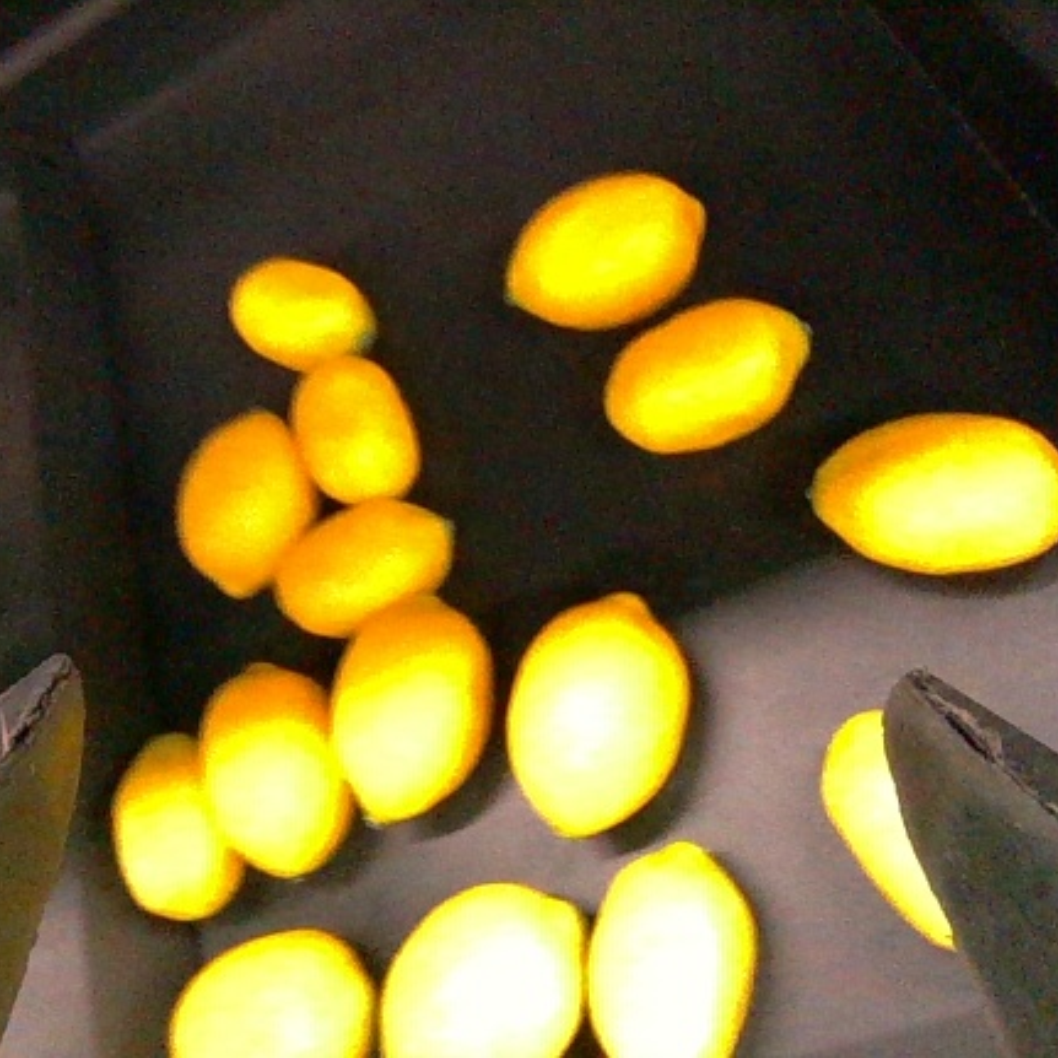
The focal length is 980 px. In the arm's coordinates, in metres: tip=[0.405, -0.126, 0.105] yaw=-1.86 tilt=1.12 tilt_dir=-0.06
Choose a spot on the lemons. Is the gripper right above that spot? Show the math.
Lemons: pixel (597, 715)
Going straight down, the gripper lands at: (791, 960)
Gap right in the image ~ -0.048 m
Gap up in the image ~ 0.078 m
Image right, in the arm's axes = (cos(yaw), sin(yaw)) = (cos(-1.86), sin(-1.86)) = (-0.285, -0.958)
Image up, in the arm's axes = (-sin(yaw), cos(yaw)) = (0.958, -0.285)
Move = gap right * image right + gap up * image up = -0.048 * (-0.285, -0.958) + 0.078 * (0.958, -0.285) = (0.088, 0.024) m
Goal = tip + move = (0.405, -0.126) + (0.088, 0.024) = (0.493, -0.102) m
Distance to move = sqrt(0.088**2 + 0.024**2) = 0.091 m
Lined up (within 0.02 m)? 0.091 >= 0.02, so no
